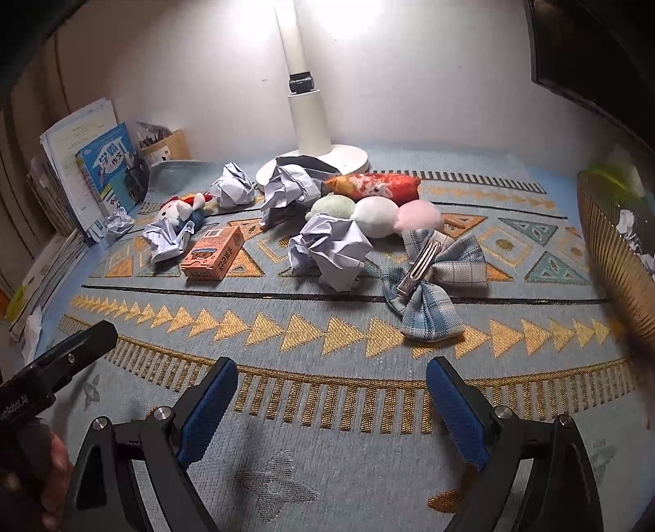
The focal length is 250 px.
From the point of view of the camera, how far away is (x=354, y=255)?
15.4 centimetres

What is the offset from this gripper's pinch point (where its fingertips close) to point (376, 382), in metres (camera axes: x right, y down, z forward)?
(0.024, 0.013, 0.000)

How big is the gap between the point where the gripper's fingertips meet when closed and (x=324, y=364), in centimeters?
1.5

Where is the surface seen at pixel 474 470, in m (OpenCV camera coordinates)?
(0.072, 0.089, 0.086)

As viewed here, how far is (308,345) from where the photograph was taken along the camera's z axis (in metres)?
0.152

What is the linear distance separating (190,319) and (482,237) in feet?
0.847

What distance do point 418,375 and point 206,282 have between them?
0.612ft

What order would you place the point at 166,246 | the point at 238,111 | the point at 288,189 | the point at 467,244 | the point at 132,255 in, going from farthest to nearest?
the point at 238,111
the point at 132,255
the point at 166,246
the point at 288,189
the point at 467,244

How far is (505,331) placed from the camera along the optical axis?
0.133m

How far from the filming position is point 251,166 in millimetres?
387

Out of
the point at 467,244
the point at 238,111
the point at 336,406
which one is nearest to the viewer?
the point at 336,406

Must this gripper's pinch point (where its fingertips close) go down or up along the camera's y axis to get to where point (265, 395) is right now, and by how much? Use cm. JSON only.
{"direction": "down", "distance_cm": 2.4}

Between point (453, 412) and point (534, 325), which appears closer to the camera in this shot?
point (453, 412)

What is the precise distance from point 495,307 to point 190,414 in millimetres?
180

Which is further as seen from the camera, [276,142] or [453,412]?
[276,142]

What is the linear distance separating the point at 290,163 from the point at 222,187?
0.097 metres

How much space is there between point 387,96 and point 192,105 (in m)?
0.353

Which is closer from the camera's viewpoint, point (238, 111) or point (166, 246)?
point (166, 246)

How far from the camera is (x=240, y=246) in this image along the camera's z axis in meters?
0.231

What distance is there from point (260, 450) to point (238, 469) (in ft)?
0.059

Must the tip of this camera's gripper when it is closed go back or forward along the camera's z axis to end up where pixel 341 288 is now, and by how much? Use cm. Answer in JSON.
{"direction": "forward", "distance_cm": 3.6}

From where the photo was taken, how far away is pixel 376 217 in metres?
0.187

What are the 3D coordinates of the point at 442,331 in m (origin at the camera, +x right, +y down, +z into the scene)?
(0.064, 0.023, 0.133)

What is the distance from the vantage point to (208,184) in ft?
1.252

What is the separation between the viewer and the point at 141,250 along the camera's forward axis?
0.920 ft

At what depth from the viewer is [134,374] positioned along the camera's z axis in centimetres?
15.1

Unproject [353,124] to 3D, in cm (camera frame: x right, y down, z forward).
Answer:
(3.7, -26.4, 33.8)
